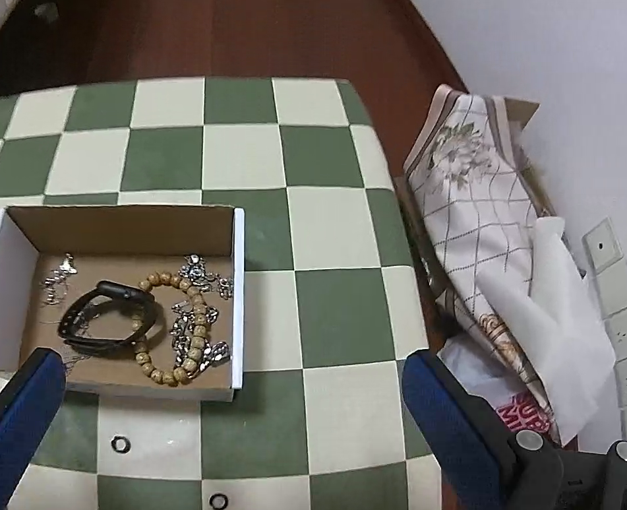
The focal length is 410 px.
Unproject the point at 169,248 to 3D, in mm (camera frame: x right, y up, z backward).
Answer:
(-112, 5, -306)

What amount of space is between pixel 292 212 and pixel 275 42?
40.83 inches

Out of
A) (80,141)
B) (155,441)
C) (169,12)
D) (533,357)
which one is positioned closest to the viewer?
(155,441)

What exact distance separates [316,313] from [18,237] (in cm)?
24.6

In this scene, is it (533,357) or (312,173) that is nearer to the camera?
(312,173)

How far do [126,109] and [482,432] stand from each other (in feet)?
1.41

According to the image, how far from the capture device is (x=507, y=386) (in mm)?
633

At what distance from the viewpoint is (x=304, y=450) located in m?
0.27

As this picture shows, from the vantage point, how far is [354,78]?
1.15 meters

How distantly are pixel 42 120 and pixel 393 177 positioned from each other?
744 millimetres

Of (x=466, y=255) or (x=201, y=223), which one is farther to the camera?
(x=466, y=255)

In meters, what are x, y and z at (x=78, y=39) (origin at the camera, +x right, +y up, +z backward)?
(-0.758, 0.733, -1.058)

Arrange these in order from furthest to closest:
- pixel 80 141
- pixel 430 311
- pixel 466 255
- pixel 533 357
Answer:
pixel 430 311 → pixel 466 255 → pixel 533 357 → pixel 80 141

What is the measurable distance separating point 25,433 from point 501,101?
2.759 feet

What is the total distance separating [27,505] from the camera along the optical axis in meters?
0.20

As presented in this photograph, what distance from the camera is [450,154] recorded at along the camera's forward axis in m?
0.71

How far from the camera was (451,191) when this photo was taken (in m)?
0.69

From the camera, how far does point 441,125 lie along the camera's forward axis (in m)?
0.71

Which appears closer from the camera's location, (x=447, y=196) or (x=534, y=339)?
(x=534, y=339)

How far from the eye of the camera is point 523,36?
80.4cm

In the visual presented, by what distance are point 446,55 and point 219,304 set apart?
1224mm

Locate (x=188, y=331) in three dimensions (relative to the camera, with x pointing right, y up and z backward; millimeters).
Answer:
(-93, -59, -293)

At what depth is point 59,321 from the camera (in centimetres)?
27.3
